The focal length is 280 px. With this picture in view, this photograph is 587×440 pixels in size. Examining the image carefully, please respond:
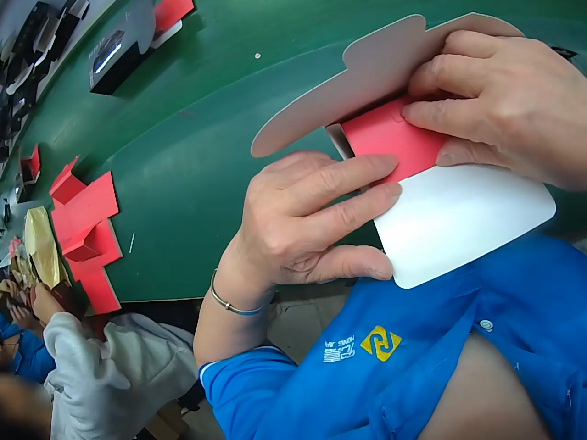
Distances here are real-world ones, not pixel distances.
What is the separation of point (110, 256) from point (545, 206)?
0.667 m

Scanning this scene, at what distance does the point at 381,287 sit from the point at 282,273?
0.108 metres

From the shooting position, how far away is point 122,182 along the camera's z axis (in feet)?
1.509

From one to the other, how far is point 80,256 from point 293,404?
663mm

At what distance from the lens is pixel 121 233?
0.486m

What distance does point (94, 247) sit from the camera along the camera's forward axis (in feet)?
1.691

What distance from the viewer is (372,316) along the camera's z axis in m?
0.215

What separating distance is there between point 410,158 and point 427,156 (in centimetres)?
1.1

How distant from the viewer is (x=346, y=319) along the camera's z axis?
229 mm

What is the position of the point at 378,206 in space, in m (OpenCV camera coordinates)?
(0.049, -0.008, 0.158)

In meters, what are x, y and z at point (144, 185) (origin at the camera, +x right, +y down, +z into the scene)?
(-0.263, -0.062, 0.442)

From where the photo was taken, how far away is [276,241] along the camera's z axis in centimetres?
15.4

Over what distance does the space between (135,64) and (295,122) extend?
45.8cm

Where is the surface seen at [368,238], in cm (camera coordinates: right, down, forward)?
(4.4, 1.1, 16.3)

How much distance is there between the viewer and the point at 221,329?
252mm

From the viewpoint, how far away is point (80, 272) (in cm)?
56.8

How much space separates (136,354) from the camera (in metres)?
0.558
